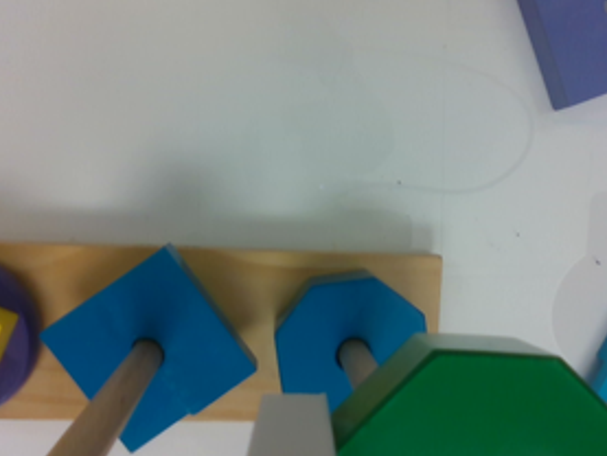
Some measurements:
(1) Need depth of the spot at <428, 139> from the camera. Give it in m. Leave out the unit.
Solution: 0.350
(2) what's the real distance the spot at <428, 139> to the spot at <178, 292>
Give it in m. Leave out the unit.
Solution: 0.152
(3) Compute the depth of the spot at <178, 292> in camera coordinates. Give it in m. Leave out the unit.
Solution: 0.293
